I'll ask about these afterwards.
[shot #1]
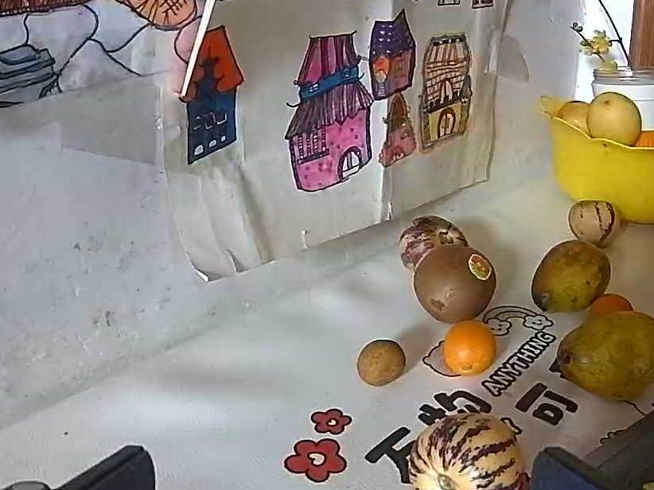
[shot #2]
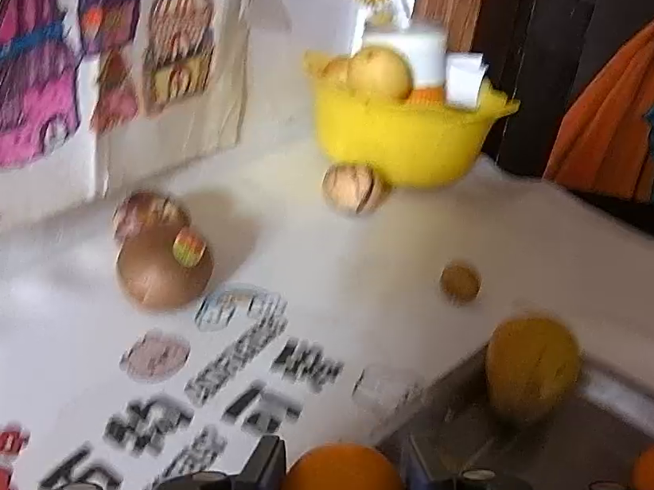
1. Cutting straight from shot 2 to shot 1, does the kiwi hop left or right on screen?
Right.
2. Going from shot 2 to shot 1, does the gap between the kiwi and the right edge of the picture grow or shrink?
Shrink.
